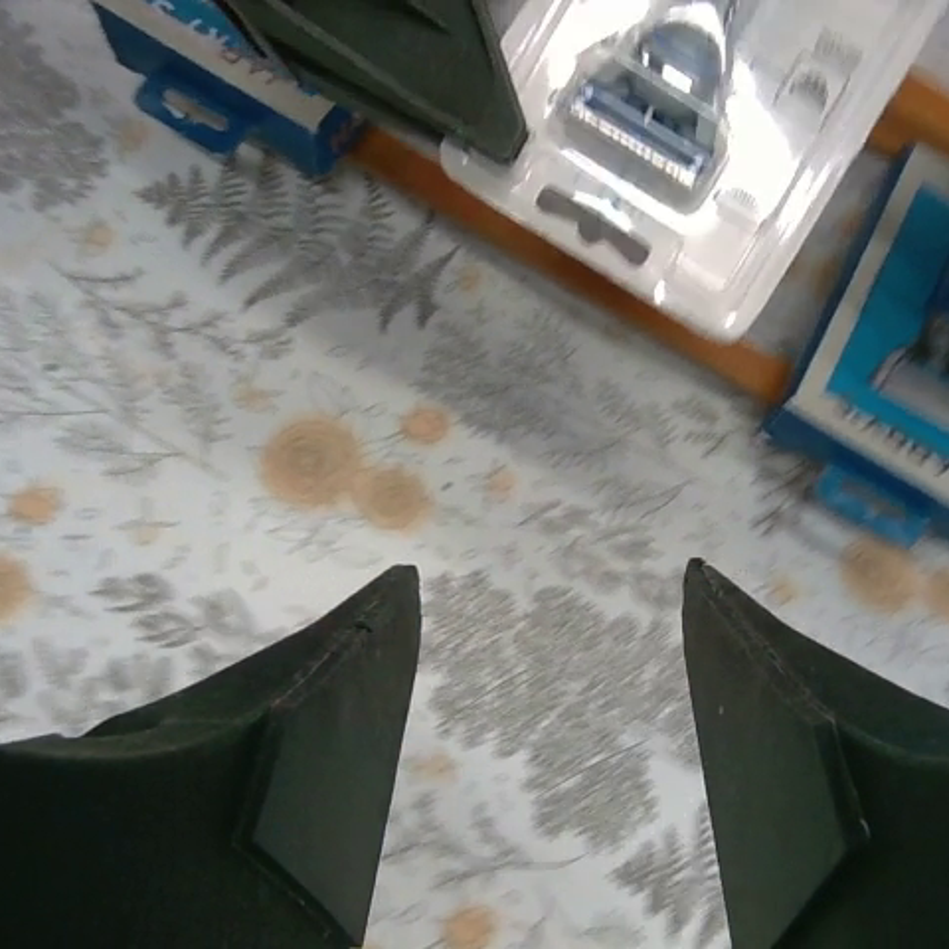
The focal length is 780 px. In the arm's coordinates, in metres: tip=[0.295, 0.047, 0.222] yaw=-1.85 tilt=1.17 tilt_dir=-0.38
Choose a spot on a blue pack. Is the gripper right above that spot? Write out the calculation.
Blue pack: pixel (934, 374)
Where the gripper would land: (445, 656)
Gap right in the image ~ 0.208 m
Gap up in the image ~ 0.124 m
Image right, in the arm's axes = (cos(yaw), sin(yaw)) = (cos(-1.85), sin(-1.85)) = (-0.276, -0.961)
Image up, in the arm's axes = (-sin(yaw), cos(yaw)) = (0.961, -0.276)
Move = gap right * image right + gap up * image up = 0.208 * (-0.276, -0.961) + 0.124 * (0.961, -0.276) = (0.062, -0.234) m
Target = tip + move = (0.295, 0.047) + (0.062, -0.234) = (0.357, -0.187) m
Length of the move = sqrt(0.062**2 + (-0.234)**2) = 0.242 m
Lined up (within 0.02 m)? 0.242 >= 0.02, so no
